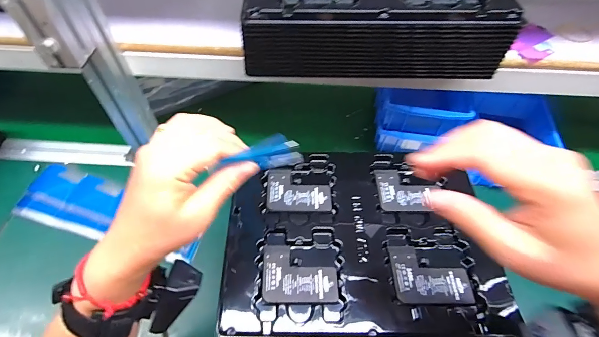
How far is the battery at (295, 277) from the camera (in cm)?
34.7
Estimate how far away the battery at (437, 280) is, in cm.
34.8
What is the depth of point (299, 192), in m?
0.408
